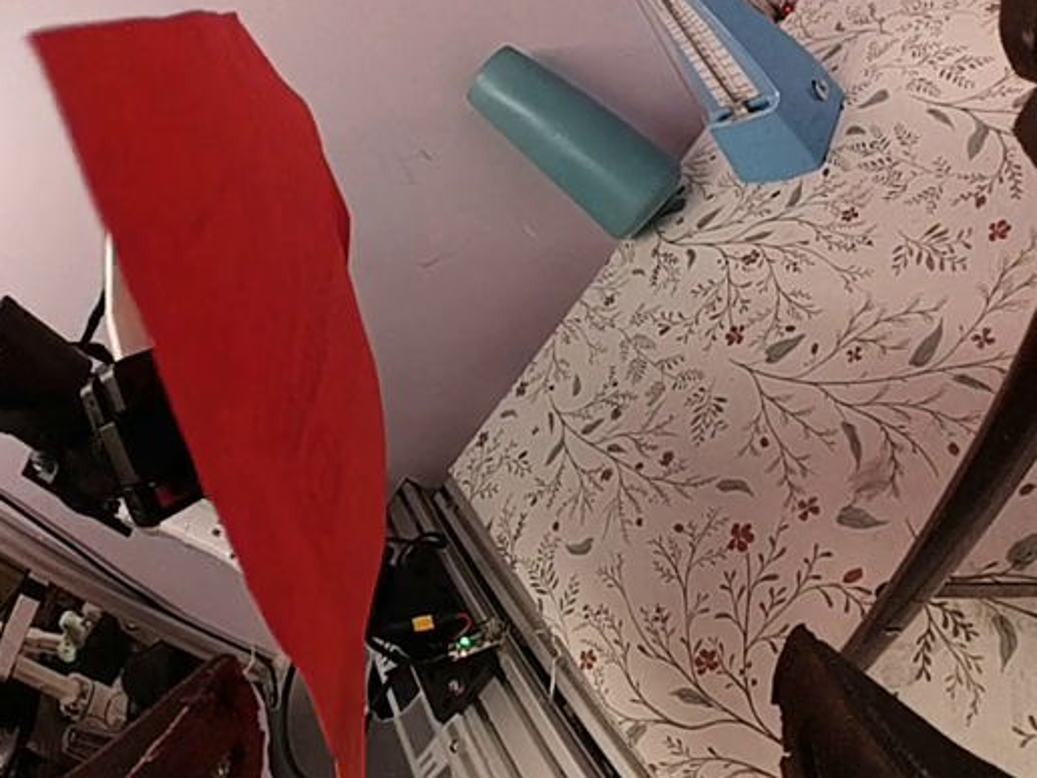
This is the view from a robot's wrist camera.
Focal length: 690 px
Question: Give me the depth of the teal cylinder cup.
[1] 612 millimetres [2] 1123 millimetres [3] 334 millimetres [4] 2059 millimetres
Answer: 1

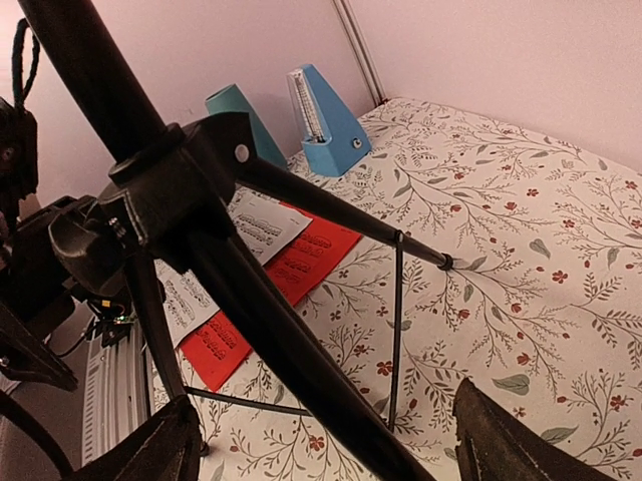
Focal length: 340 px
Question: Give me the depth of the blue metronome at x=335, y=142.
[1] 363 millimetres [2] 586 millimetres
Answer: 2

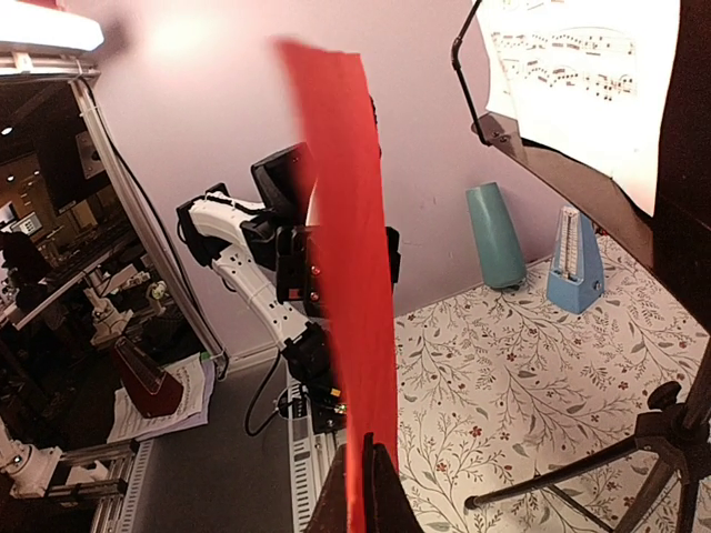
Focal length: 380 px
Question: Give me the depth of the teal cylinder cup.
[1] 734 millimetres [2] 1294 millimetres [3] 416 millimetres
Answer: 1

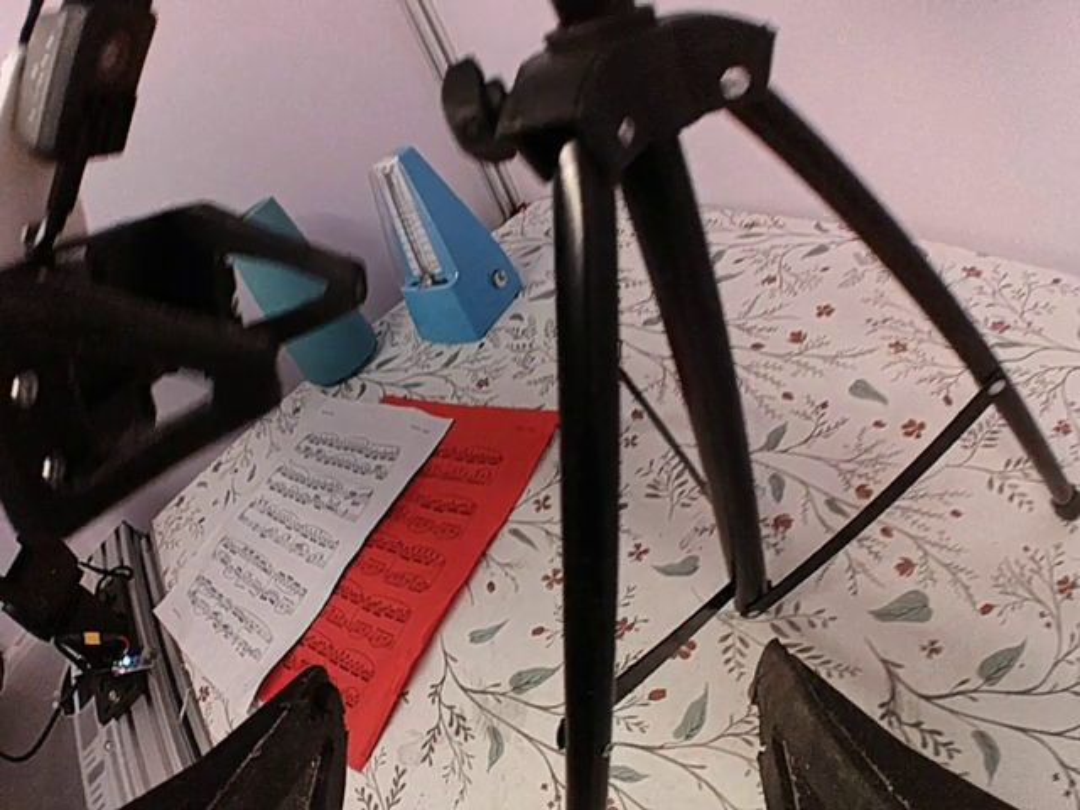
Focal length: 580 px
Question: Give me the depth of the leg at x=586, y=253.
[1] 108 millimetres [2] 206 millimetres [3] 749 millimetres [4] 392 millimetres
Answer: 1

